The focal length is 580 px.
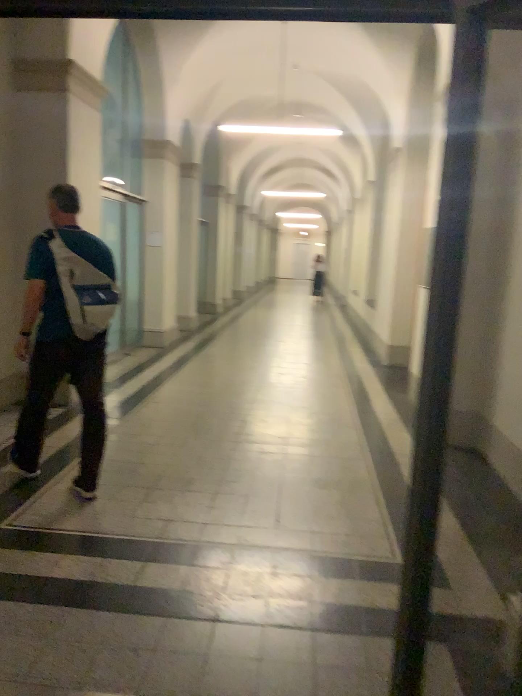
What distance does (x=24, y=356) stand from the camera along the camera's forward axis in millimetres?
3377

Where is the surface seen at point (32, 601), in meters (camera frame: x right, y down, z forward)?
(-0.94, 1.08, 2.39)

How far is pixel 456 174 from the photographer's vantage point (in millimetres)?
1519

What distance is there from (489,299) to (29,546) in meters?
3.58

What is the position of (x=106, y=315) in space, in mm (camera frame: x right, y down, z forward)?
(-916, -149, 3441)

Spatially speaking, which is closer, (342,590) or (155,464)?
(342,590)

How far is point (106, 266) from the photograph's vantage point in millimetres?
3467

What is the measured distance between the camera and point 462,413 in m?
4.68

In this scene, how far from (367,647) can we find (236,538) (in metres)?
0.95

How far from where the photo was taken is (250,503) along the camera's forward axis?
3406 millimetres

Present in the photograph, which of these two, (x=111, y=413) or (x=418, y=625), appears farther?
(x=111, y=413)

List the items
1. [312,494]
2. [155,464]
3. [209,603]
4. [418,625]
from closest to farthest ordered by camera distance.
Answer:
1. [418,625]
2. [209,603]
3. [312,494]
4. [155,464]

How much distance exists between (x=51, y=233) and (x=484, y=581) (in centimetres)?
286

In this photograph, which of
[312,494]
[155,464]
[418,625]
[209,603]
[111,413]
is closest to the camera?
[418,625]

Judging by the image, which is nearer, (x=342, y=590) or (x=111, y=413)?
(x=342, y=590)

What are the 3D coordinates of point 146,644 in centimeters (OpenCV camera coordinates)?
(-42, 114, 216)

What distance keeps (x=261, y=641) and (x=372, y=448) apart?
7.90 ft

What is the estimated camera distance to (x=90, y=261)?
337 cm

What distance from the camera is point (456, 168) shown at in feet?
4.99

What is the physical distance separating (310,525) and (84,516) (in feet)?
4.03

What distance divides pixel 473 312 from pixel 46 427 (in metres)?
3.50

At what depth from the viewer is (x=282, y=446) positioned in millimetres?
4422

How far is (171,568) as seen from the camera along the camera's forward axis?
2.68 m
